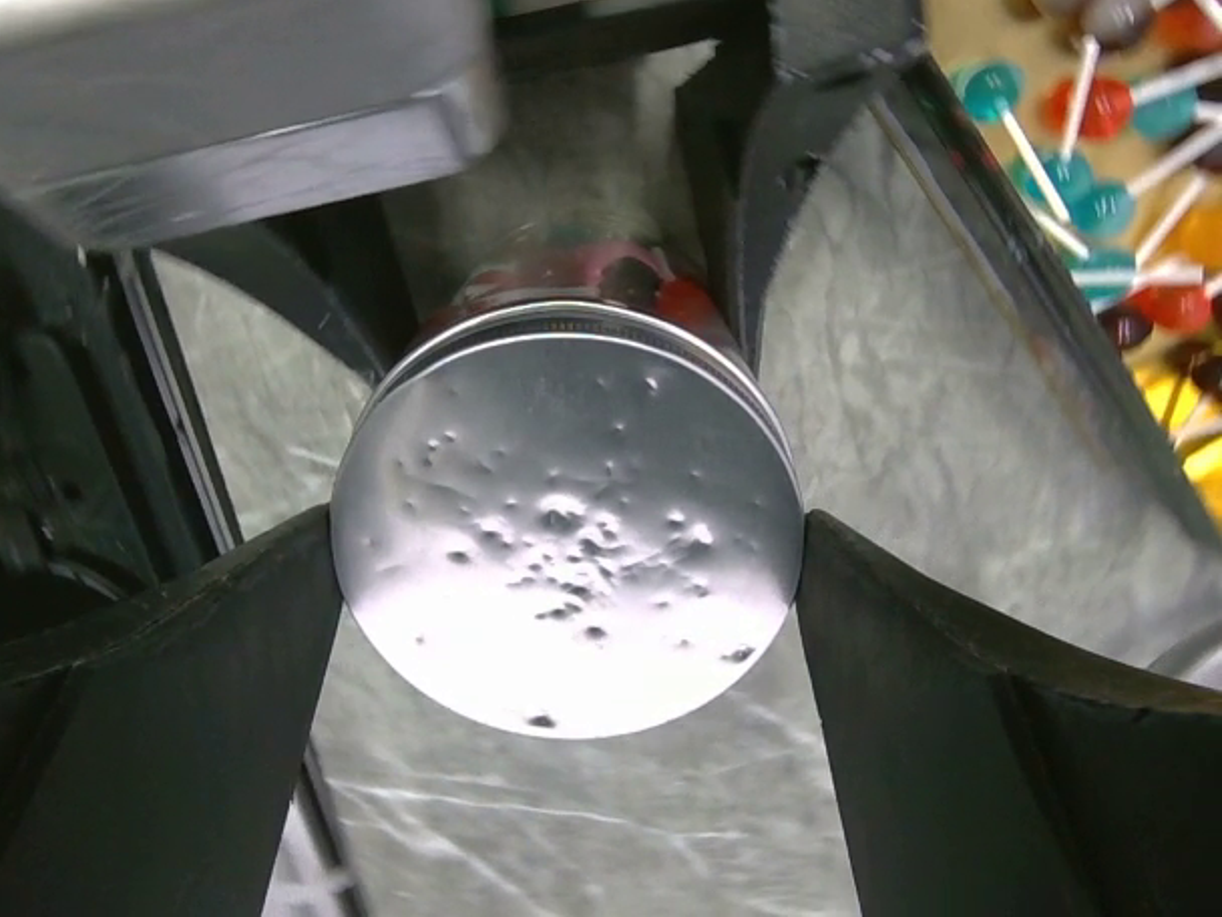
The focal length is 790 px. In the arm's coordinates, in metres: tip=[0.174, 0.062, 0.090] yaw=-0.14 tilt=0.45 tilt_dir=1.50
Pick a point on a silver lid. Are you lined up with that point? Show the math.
Silver lid: at (567, 505)
Spot straight below the gripper: (566, 527)
Gap right in the image ≈ 0.001 m
Gap up in the image ≈ 0.012 m
Image right, in the arm's axes = (cos(yaw), sin(yaw)) = (cos(-0.14), sin(-0.14)) = (0.990, -0.140)
Image up, in the arm's axes = (-sin(yaw), cos(yaw)) = (0.140, 0.990)
Move = gap right × image right + gap up × image up = 0.001 × (0.990, -0.140) + 0.012 × (0.140, 0.990) = (0.003, 0.012) m
Goal = tip + move = (0.174, 0.062) + (0.003, 0.012) = (0.177, 0.074) m
Length of the move = √(0.003² + 0.012²) = 0.012 m
Lined up (within 0.02 m)? 0.012 < 0.02, so yes
